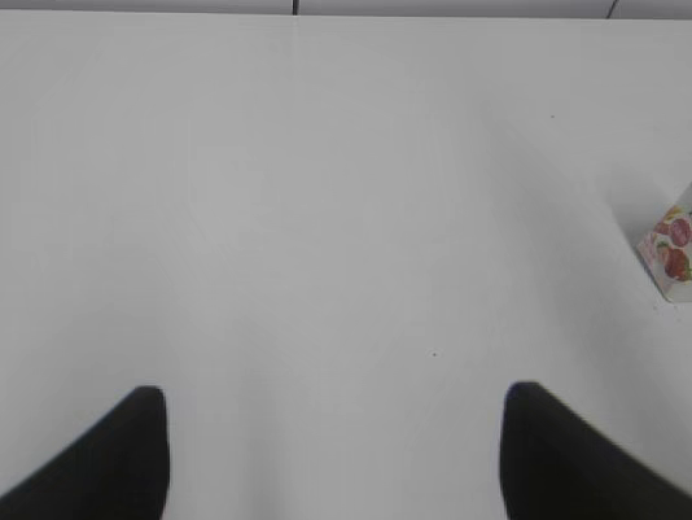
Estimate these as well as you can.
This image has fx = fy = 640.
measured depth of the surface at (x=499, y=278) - 478 millimetres
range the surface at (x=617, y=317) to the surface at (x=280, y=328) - 241 millimetres
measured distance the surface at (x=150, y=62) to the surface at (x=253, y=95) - 109 millimetres
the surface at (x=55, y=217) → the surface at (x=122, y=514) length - 416 millimetres
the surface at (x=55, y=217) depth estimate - 464 millimetres
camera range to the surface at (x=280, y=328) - 424 millimetres
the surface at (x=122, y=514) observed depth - 96 millimetres
